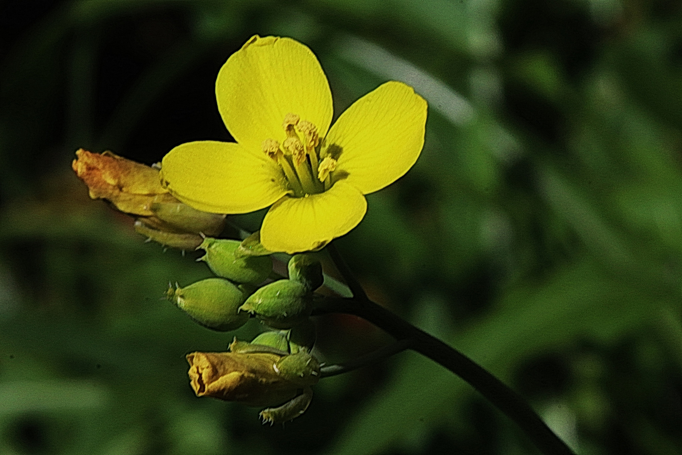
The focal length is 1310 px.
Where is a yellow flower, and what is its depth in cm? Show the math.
Location: (296, 148)
Opposite edges: (163, 162), (423, 134)
Apparent span = √((423 - 163)² + (162 - 134)²) = 262 px
Actual span ≈ 2.0 cm
Distance = focal length × actual span / apparent span = 1310 × 2.0 / 262 = 10.0 cm
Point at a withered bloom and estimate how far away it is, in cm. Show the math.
Location: (144, 199)
Opposite edges: (75, 154), (215, 234)
Apparent span = √((215 - 75)² + (234 - 154)²) = 161 px
Actual span ≈ 1.3 cm
Distance = focal length × actual span / apparent span = 1310 × 1.3 / 161 = 10.6 cm
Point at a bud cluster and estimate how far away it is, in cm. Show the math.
Location: (226, 291)
Opposite edges: (109, 152), (310, 402)
Apparent span = √((310 - 109)² + (402 - 152)²) = 321 px
Actual span ≈ 2.4 cm
Distance = focal length × actual span / apparent span = 1310 × 2.4 / 321 = 9.8 cm
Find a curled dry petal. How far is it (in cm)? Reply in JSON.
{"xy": [240, 378], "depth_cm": 9.2}
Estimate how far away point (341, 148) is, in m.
0.103
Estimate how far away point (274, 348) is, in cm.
9.9
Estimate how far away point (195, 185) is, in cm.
9.7
